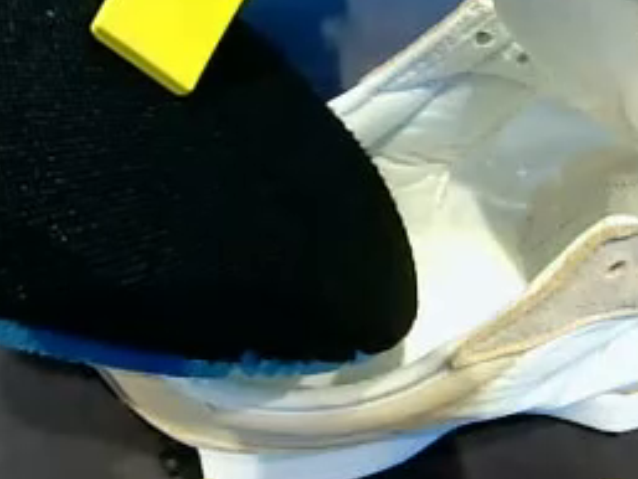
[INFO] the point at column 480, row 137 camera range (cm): 15.3
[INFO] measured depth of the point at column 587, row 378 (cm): 13.3
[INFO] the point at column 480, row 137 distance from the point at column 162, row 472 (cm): 16.4
